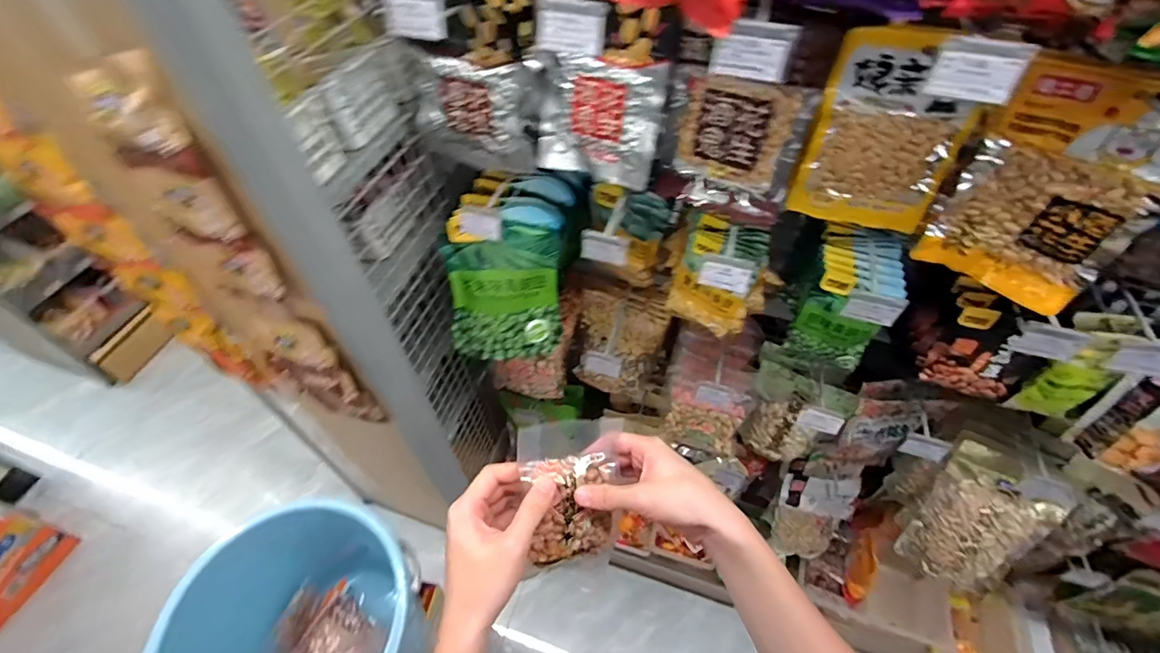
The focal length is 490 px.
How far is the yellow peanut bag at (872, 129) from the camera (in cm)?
55.3
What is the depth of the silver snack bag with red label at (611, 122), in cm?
63.6
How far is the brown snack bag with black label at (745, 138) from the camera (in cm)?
60.7
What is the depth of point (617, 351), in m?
0.974
